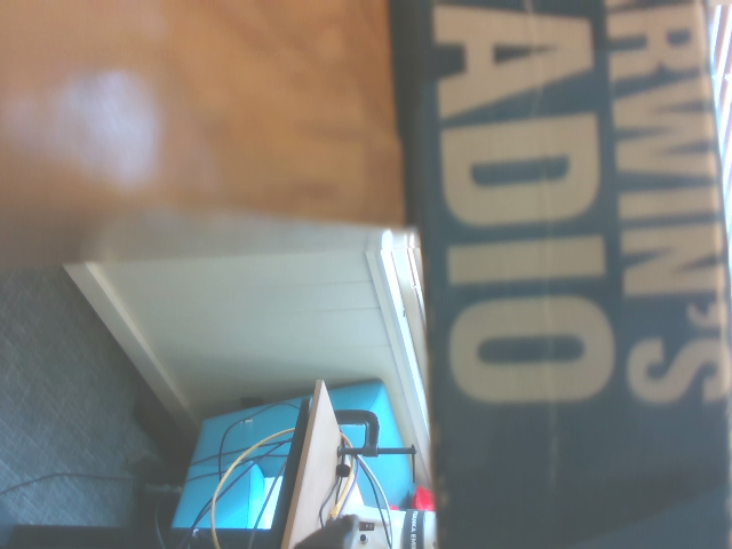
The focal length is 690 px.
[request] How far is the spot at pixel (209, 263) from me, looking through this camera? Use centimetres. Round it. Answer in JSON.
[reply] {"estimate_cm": 183}
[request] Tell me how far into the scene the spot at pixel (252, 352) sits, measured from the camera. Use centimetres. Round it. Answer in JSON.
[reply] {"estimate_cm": 208}
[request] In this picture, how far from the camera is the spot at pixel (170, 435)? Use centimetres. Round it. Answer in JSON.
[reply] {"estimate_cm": 228}
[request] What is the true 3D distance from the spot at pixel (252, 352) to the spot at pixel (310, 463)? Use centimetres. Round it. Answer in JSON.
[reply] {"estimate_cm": 100}
